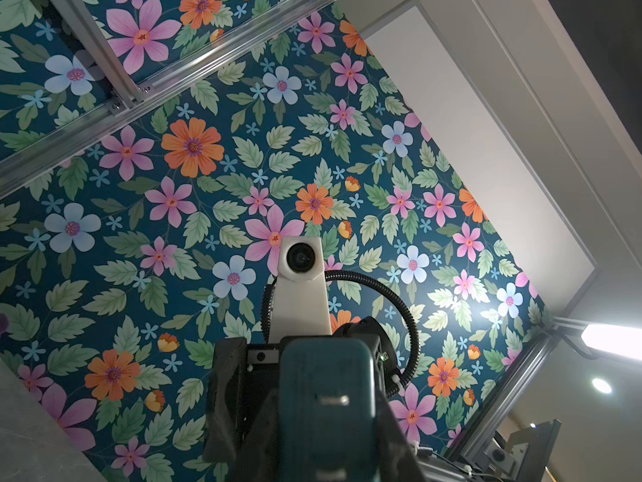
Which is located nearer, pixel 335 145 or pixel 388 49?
pixel 335 145

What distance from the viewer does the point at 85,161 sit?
1.846 ft

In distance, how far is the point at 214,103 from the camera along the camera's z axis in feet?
2.078

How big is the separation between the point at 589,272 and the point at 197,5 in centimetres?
127.5

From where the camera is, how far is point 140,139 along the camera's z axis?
0.591 metres

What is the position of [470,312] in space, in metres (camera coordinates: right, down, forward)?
(0.399, 0.178, 0.755)

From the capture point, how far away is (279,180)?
0.655 meters

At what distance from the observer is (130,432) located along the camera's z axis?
54.7cm

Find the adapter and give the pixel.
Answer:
[325,410]

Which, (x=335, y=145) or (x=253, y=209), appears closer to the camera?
(x=253, y=209)

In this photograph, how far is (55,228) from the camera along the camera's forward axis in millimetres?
543

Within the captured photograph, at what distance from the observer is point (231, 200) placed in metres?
0.626

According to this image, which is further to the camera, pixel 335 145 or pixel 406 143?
pixel 406 143

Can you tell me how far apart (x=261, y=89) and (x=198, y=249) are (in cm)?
36.1

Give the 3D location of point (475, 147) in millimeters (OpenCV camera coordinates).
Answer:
(461, -261, 844)

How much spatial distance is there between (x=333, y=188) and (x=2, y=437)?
64.6cm

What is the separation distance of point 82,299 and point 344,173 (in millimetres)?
571

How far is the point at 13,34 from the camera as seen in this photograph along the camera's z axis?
0.366 metres
